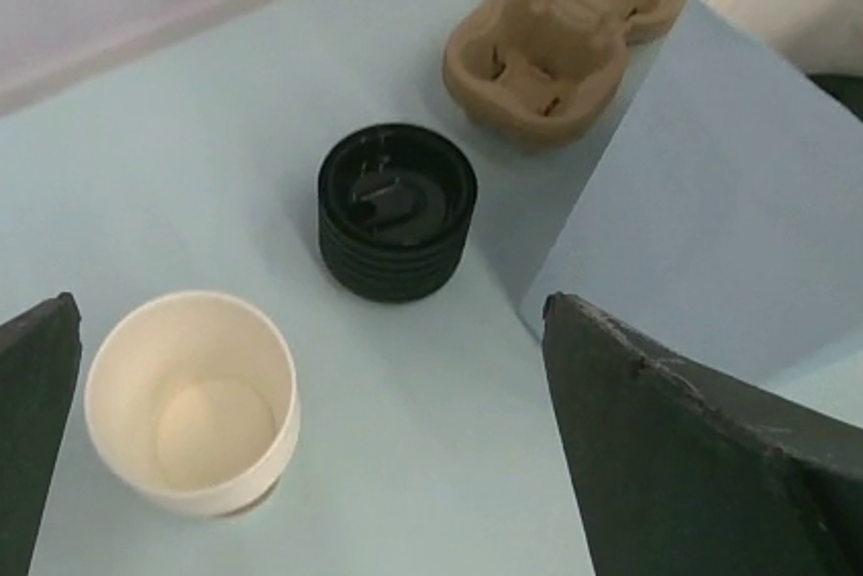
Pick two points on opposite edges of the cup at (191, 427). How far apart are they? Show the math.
Actual size ≈ 9.4 cm
Opposite edges: (191, 293), (191, 515)
Size in the image = 515 − 293 = 222 px
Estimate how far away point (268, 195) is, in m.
0.54
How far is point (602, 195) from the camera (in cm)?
35.7
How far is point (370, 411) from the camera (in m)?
0.46
